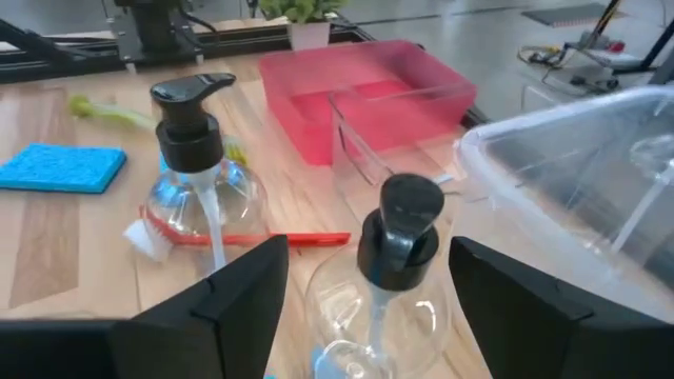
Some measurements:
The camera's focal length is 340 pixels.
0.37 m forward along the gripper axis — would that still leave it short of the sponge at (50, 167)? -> No
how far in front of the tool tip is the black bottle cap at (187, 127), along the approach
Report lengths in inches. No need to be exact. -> 3
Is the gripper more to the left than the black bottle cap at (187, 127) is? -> No
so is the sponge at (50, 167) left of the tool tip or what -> Yes
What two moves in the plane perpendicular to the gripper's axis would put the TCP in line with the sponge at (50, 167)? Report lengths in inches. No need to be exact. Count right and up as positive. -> (-12, -2)
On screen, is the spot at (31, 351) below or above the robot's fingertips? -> Below
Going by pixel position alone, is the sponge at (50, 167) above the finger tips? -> Yes
